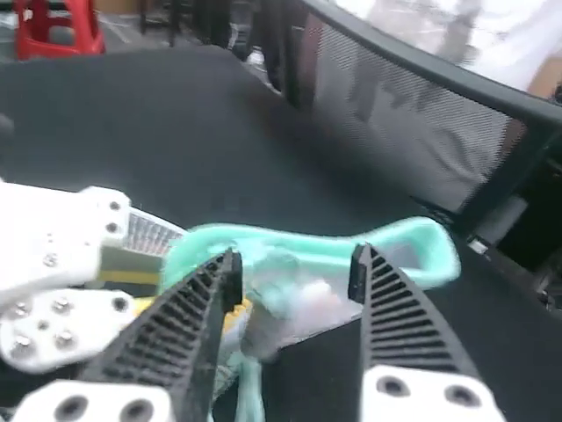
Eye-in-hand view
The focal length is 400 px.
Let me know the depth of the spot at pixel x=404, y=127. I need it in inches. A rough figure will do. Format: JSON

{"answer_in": 27}

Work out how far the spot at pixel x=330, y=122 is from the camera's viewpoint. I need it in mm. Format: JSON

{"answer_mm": 789}

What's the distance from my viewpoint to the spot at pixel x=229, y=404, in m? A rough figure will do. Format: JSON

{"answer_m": 0.30}

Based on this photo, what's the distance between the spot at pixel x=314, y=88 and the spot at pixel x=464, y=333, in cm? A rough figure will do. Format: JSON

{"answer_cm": 53}

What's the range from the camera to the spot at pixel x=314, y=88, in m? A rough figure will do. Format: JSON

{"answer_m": 0.78}

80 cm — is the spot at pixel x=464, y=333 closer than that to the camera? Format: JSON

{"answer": true}

